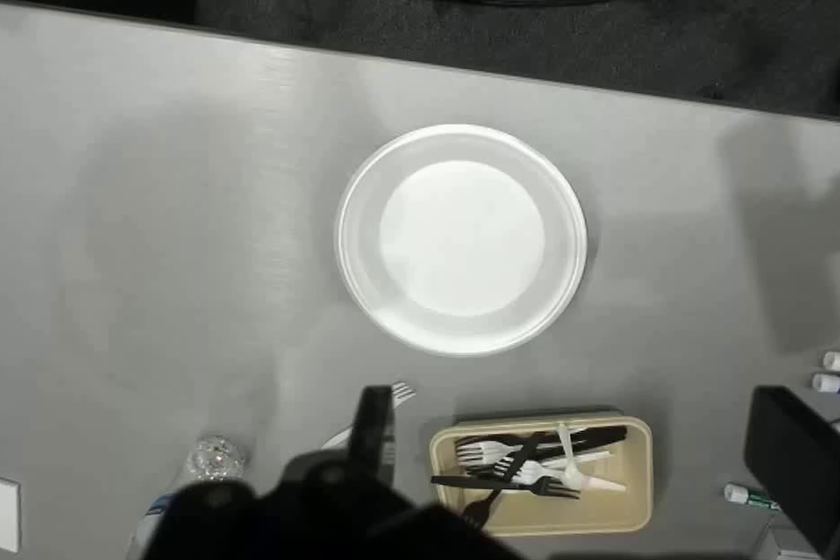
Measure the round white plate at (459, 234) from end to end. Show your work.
True size ≈ 22.7 cm
Edge pixels: (336, 240), (586, 240)
Apparent size = 586 − 336 = 250 px
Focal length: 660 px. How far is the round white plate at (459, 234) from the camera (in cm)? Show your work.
Distance from the camera = focal length × true size ÷ apparent size = 660 × 22.7 ÷ 250 = 59.9 cm
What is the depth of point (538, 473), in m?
0.707
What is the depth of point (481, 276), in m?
0.624
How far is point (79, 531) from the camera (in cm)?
87.3
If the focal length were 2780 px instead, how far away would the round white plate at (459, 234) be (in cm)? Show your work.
Distance from the camera = focal length × true size ÷ apparent size = 2780 × 22.7 ÷ 250 = 252.4 cm
